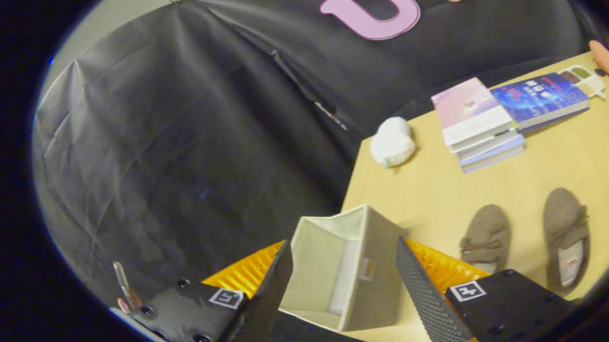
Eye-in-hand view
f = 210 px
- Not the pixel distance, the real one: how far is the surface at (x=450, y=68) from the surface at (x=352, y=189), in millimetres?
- 619mm
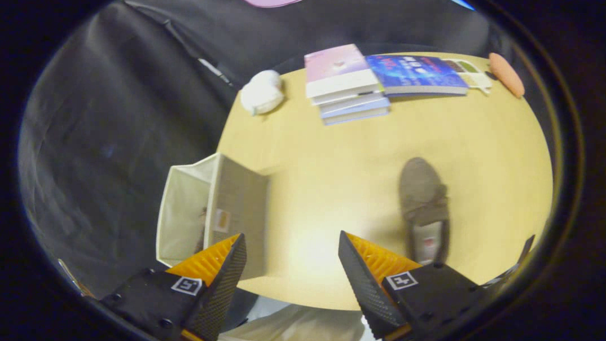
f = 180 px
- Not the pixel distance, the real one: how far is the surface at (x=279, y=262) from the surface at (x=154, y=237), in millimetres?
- 483mm
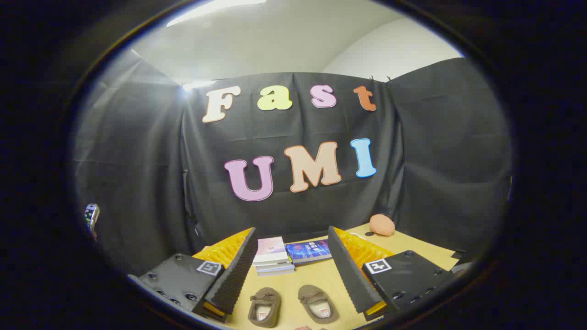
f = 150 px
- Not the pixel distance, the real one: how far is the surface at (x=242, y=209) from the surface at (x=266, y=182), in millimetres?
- 260mm
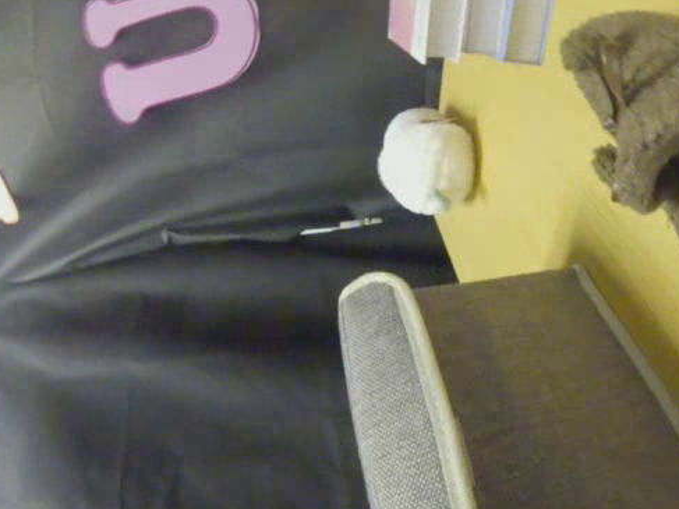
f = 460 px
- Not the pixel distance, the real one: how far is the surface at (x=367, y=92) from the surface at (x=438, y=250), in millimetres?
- 380mm
